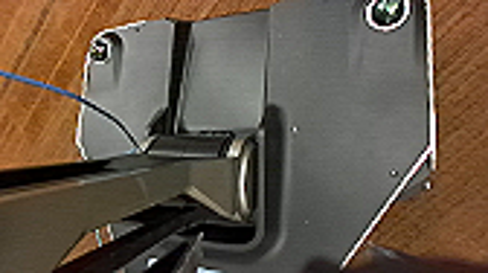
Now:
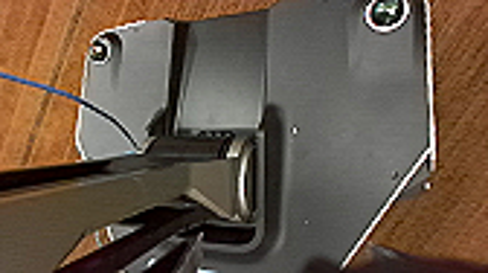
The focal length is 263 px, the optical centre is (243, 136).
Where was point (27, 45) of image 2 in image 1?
out of view
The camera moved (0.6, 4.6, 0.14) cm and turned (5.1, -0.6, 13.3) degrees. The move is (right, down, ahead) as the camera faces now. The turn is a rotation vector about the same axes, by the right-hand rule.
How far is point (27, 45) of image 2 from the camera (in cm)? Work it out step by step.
In image 1: out of view, so can't triangulate
Estimated depth ≈ 101.4 cm
